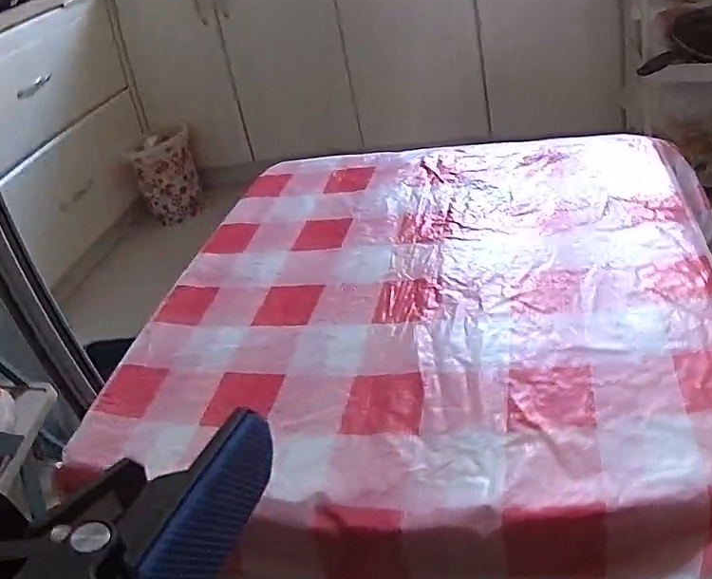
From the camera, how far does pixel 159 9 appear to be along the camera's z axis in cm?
153.6

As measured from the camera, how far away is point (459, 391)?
1.233ft

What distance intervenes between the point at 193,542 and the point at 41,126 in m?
1.607

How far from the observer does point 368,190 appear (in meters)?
0.644

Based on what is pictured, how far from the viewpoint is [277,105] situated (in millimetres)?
1636

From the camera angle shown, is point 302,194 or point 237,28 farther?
point 237,28

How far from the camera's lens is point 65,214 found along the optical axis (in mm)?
1480

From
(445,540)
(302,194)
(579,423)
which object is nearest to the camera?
(445,540)

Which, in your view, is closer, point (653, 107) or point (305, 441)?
point (305, 441)

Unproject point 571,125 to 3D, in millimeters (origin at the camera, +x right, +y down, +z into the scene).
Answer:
(555, -433, 1420)

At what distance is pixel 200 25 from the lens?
1536 mm

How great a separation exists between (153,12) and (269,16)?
393 mm

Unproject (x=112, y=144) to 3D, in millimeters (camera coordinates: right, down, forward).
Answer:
(-767, -414, 1648)

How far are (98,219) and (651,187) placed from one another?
1.537 m

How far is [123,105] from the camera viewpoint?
5.540 ft

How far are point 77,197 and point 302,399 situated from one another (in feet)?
4.581

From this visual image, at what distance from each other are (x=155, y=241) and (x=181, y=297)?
3.969 ft

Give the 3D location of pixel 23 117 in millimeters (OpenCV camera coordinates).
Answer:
(-905, -413, 1312)

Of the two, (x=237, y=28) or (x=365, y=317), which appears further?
(x=237, y=28)

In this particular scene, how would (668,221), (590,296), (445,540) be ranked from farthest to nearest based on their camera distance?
(668,221), (590,296), (445,540)

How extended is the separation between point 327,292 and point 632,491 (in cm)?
30.9

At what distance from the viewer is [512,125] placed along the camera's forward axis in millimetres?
1473

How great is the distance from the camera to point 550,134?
145.5 cm
